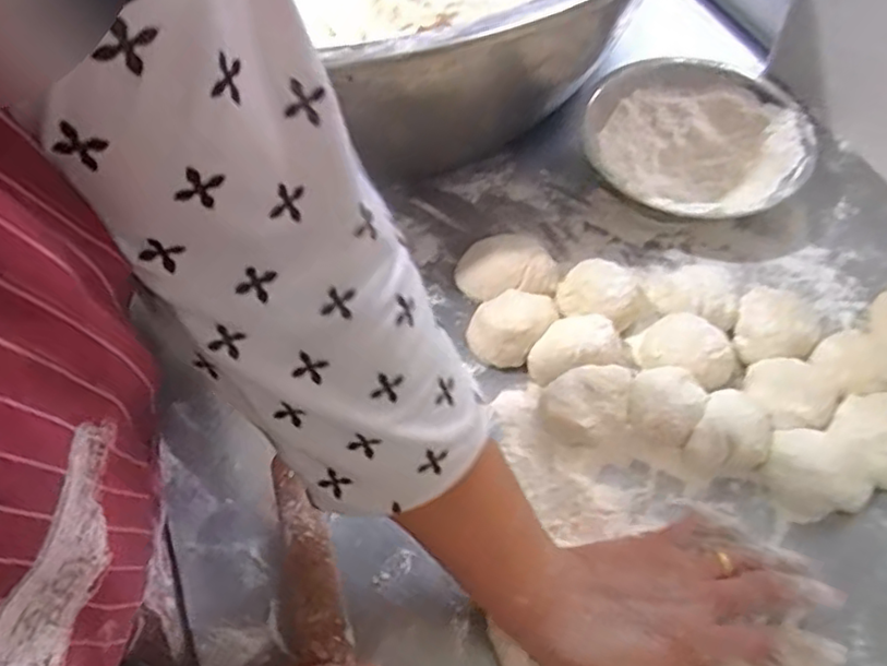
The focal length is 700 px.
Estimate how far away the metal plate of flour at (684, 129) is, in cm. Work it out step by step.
Opposite edges: (580, 138), (816, 138)
Real size ≈ 18.7 cm
Size in pixels = 816 - 580 = 236 px
Distance from the camera = focal length · real size / size in pixels = 700 · 18.7 / 236 = 55.5 cm
